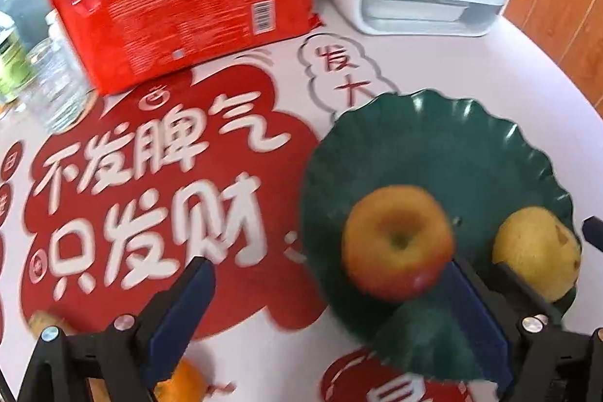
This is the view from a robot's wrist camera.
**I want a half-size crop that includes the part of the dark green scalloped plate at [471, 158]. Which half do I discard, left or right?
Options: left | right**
left

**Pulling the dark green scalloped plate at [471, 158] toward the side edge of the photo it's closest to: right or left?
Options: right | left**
right

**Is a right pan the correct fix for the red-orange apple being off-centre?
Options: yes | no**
yes

